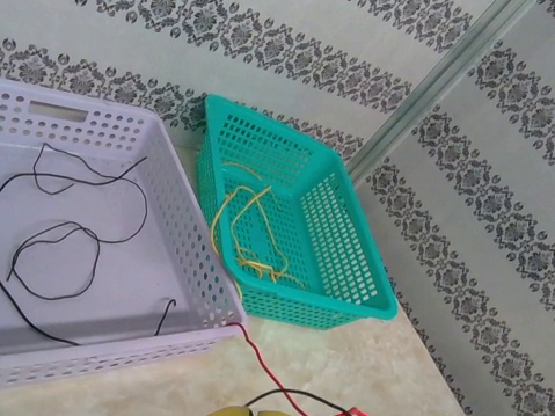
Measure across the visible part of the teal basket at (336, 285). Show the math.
True size ≈ 35.9 cm
Edge pixels: (242, 107), (328, 328)
Size in the image = sqrt((328 - 242)^2 + (328 - 107)^2) = 237 px
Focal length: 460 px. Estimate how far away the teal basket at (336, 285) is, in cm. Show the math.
Distance from the camera = focal length * true size / size in the image = 460 * 35.9 / 237 = 69.7 cm
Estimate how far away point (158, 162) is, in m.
0.601
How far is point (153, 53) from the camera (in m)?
0.591
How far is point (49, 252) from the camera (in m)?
0.491
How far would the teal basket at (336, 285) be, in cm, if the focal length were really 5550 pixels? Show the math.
Distance from the camera = focal length * true size / size in the image = 5550 * 35.9 / 237 = 840.7 cm
